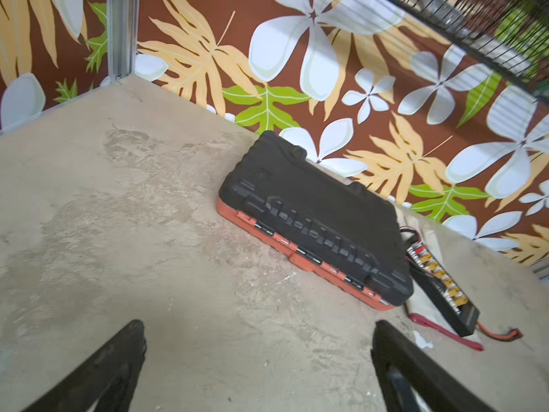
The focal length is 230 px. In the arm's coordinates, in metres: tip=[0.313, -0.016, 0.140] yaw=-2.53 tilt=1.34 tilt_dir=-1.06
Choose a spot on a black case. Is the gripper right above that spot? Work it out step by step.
Black case: pixel (315, 214)
Where the gripper would land: (188, 406)
Offset right in the picture ≈ 0.112 m
Offset up in the picture ≈ 0.177 m
Picture right, in the arm's axes = (cos(yaw), sin(yaw)) = (cos(-2.53), sin(-2.53)) = (-0.819, -0.574)
Picture up, in the arm's axes = (-sin(yaw), cos(yaw)) = (0.574, -0.819)
Move = offset right × picture right + offset up × picture up = 0.112 × (-0.819, -0.574) + 0.177 × (0.574, -0.819) = (0.010, -0.209) m
Goal = tip + move = (0.313, -0.016) + (0.010, -0.209) = (0.323, -0.225) m
Length of the move = √(0.010² + (-0.209)²) = 0.209 m
Lined up (within 0.02 m)? 0.209 ≥ 0.02, so no
